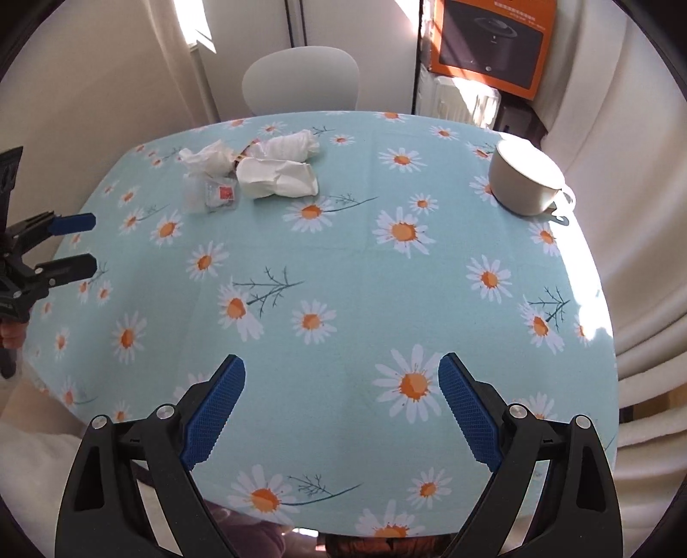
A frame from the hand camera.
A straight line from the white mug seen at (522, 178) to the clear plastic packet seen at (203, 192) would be 376 mm long.
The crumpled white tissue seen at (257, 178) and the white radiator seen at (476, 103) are 893 mm apart.
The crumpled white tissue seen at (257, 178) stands 47 mm high.
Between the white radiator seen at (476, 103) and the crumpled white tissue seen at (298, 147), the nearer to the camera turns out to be the crumpled white tissue.
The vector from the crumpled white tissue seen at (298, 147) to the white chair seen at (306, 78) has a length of 593 mm.
